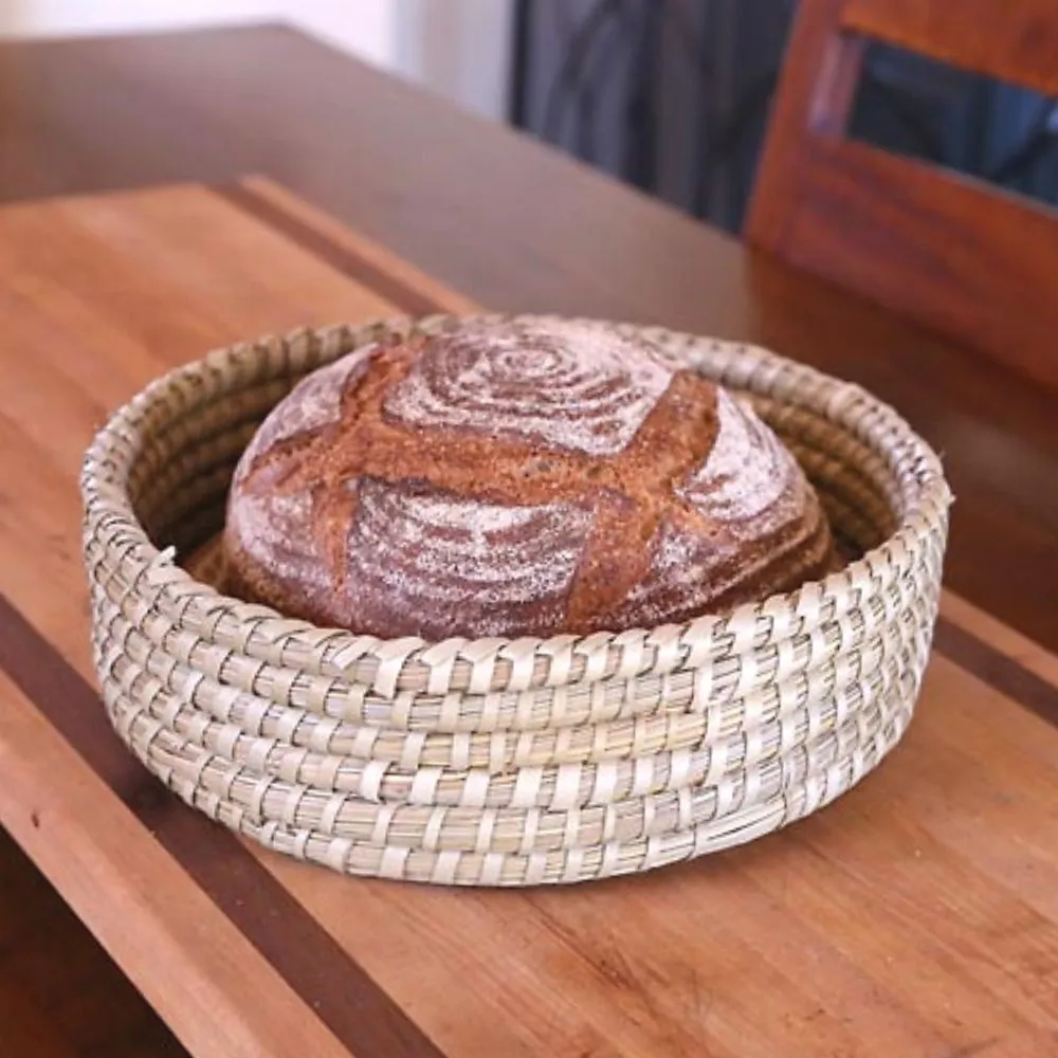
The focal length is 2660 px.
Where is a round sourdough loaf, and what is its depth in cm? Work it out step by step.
Pixel: (516, 489)
Opposite edges: (233, 489), (813, 493)
Size in pixels = sqrt((813 - 233)^2 + (493 - 489)^2) = 580 px
True size: about 20.6 cm
Depth = focal length * true size / size in pixels = 2660 * 20.6 / 580 = 94.5 cm
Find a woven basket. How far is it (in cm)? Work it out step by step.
Pixel: (507, 704)
Opposite edges: (94, 646), (919, 666)
Size in pixels = sqrt((919 - 94)^2 + (666 - 646)^2) = 825 px
True size: about 28.1 cm
Depth = focal length * true size / size in pixels = 2660 * 28.1 / 825 = 90.6 cm
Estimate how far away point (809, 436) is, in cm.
109.3
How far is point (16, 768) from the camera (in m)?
0.979
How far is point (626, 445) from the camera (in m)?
0.951
